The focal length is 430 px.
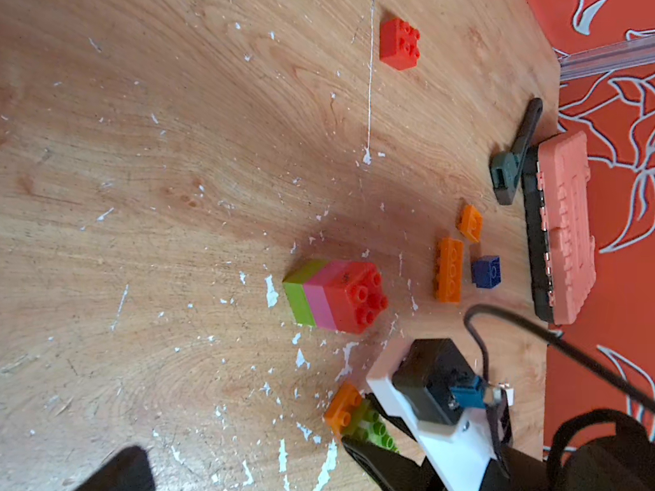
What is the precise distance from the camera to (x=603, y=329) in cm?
76.5

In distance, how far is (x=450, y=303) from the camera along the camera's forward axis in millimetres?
472

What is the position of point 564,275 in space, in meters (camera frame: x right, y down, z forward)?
(0.364, 0.042, 0.633)

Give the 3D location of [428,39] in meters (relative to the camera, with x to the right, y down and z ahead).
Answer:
(0.106, -0.203, 0.433)

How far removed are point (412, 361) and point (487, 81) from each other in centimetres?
43.4

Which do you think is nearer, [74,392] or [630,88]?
[74,392]

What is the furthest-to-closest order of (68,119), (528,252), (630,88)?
(630,88) > (528,252) > (68,119)

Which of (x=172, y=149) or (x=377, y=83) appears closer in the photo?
(x=172, y=149)

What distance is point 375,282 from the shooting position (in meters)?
0.28

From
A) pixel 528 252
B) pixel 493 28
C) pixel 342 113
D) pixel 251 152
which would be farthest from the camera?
pixel 528 252

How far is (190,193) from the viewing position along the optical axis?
0.808ft

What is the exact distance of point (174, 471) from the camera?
24.4 cm

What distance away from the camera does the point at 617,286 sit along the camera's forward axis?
0.76 m

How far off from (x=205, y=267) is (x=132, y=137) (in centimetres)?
7.6

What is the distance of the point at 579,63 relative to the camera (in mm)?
835

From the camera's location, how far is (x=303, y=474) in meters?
0.31

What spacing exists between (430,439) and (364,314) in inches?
2.94

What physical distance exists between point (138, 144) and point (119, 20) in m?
0.06

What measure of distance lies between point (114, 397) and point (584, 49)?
37.73 inches

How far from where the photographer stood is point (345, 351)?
34.4 centimetres

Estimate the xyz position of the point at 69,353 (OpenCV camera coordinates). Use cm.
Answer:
(-11.7, 4.5, 20.7)

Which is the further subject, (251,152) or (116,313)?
(251,152)

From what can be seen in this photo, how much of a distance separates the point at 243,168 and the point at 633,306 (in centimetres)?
77.9
